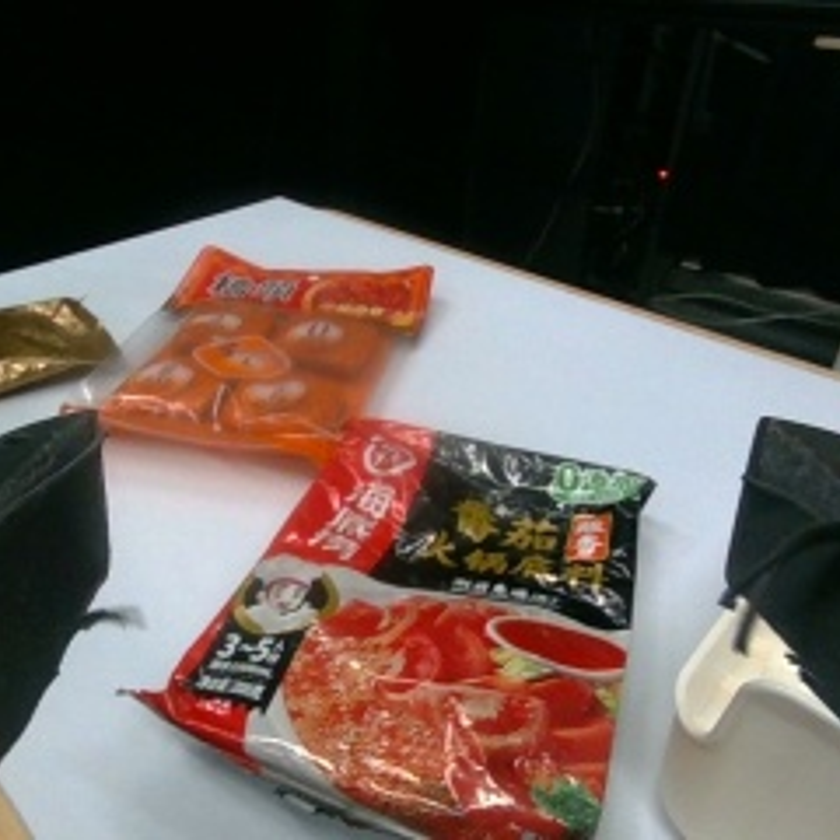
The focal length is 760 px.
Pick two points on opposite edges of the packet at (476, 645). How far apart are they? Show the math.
Real span ≈ 13.6 cm
Opposite edges: (236, 595), (620, 675)
Apparent span = √((620 - 236)² + (675 - 595)²) = 392 px
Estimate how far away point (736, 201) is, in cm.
209.0
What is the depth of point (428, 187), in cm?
174.0
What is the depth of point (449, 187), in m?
1.71
